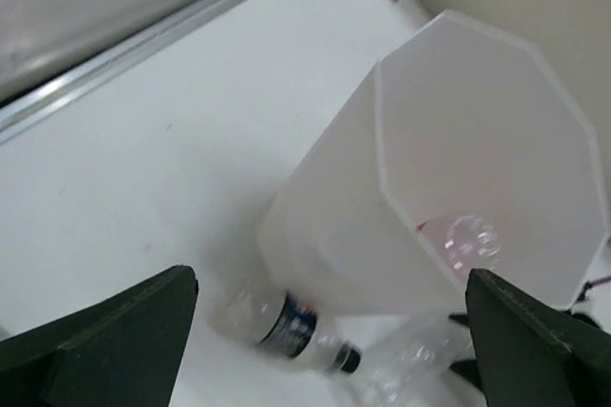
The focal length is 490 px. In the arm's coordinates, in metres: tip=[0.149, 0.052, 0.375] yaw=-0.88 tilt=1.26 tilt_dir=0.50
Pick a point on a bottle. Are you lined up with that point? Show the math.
Bottle: at (262, 317)
Going straight down, the gripper lands at: (140, 348)
Error right in the image ≈ 0.097 m
Error up in the image ≈ 0.028 m
Image right, in the arm's axes = (cos(yaw), sin(yaw)) = (cos(-0.88), sin(-0.88)) = (0.637, -0.771)
Image up, in the arm's axes = (-sin(yaw), cos(yaw)) = (0.771, 0.637)
Move = error right × image right + error up × image up = 0.097 × (0.637, -0.771) + 0.028 × (0.771, 0.637) = (0.083, -0.057) m
New position = tip + move = (0.149, 0.052) + (0.083, -0.057) = (0.232, -0.005) m
Distance to move = √(0.083² + (-0.057)²) = 0.101 m
Lined up (within 0.02 m)? 0.101 ≥ 0.02, so no
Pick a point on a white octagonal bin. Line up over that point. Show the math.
White octagonal bin: at (461, 124)
Going straight down, the gripper lands at: (140, 348)
Error right in the image ≈ 0.210 m
Error up in the image ≈ 0.187 m
Image right, in the arm's axes = (cos(yaw), sin(yaw)) = (cos(-0.88), sin(-0.88)) = (0.637, -0.771)
Image up, in the arm's axes = (-sin(yaw), cos(yaw)) = (0.771, 0.637)
Move = error right × image right + error up × image up = 0.210 × (0.637, -0.771) + 0.187 × (0.771, 0.637) = (0.278, -0.043) m
New position = tip + move = (0.149, 0.052) + (0.278, -0.043) = (0.427, 0.009) m
Distance to move = √(0.278² + (-0.043)²) = 0.281 m
Lined up before the move (within 0.02 m)? 0.281 ≥ 0.02, so no
